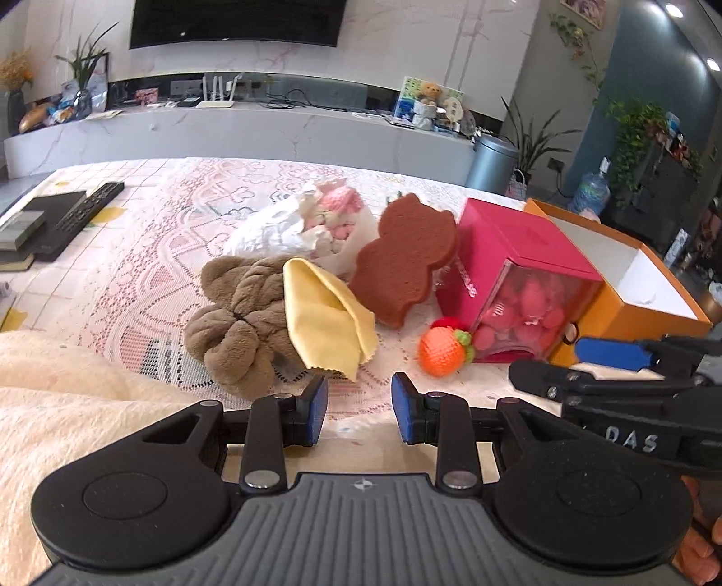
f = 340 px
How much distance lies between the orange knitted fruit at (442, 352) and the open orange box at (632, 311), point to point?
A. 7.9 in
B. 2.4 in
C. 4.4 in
A
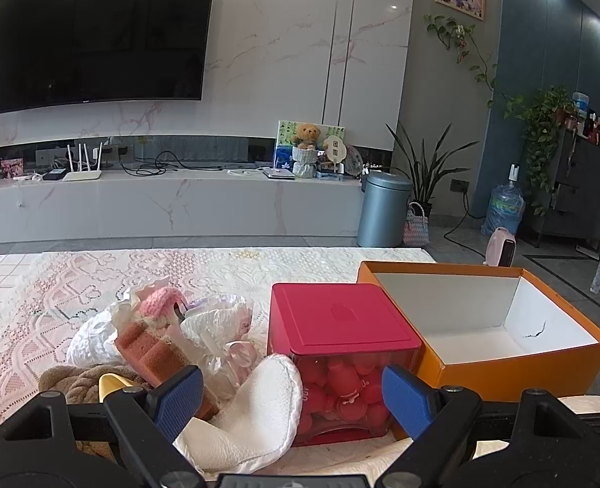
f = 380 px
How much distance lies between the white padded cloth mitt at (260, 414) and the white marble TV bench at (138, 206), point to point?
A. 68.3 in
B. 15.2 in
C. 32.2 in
A
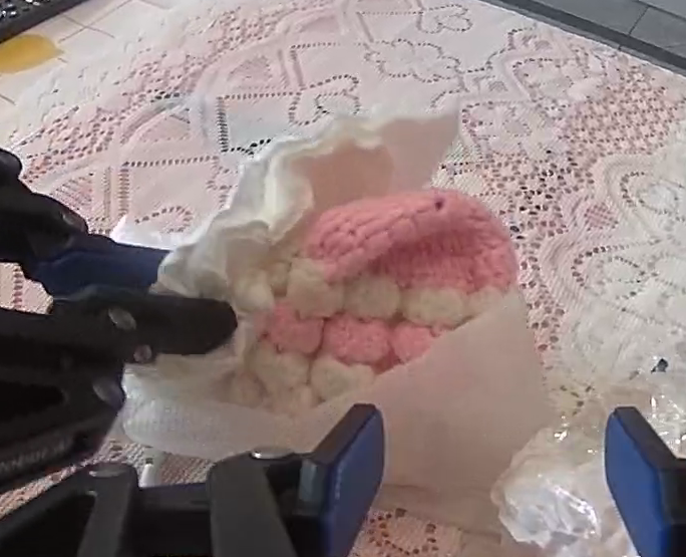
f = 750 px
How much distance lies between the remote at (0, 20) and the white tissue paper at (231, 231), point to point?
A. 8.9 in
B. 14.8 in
B
